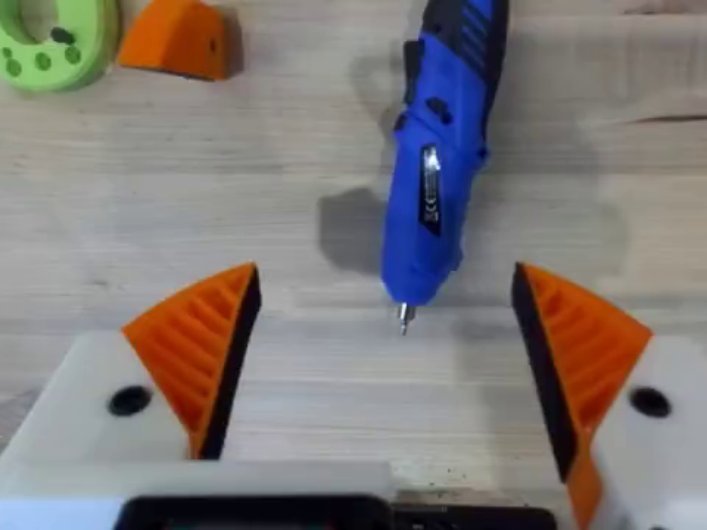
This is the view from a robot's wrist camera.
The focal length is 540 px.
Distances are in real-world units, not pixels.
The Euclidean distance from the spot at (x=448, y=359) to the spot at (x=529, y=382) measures two inches.
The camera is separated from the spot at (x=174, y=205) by fourteen inches.
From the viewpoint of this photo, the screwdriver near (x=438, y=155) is eleven inches away.
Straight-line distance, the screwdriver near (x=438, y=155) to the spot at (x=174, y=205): seven inches.
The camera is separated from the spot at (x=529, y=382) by fourteen inches.
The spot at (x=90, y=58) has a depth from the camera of thirteen inches.
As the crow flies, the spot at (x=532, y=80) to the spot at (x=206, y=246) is nine inches.
